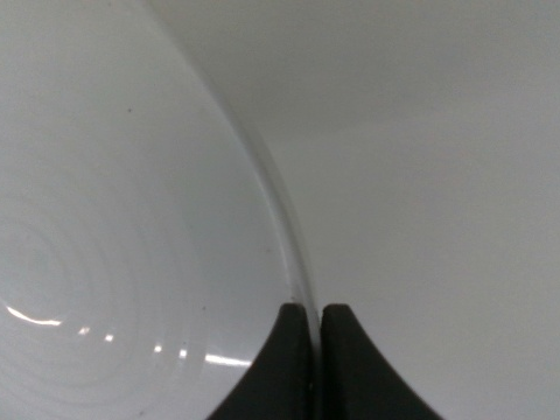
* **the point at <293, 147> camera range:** 230 mm
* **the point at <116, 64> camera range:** 117 mm
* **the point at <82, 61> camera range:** 118 mm
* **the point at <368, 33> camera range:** 215 mm
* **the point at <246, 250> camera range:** 128 mm
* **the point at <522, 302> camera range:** 221 mm
